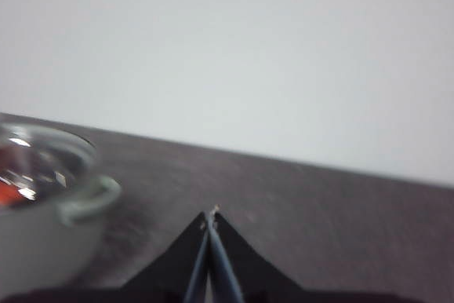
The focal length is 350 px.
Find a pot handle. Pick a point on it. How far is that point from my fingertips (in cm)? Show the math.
Where the fingertips would meet: pixel (209, 221), depth ≈ 13.4 cm
Pot handle: pixel (78, 209), depth ≈ 35.0 cm
Ahead = object depth - fingertip depth = 35.0 - 13.4 = 21.6 cm
Right of the fingertips ≈ -12.9 cm
Down from the fingertips ≈ 3.0 cm
Straight-line distance = √(ahead² + right² + down²) = √(21.6² + (-12.9)² + 3.0²) = 25.3 cm
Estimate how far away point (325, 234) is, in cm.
53.3
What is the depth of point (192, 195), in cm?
62.5
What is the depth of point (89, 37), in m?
0.83
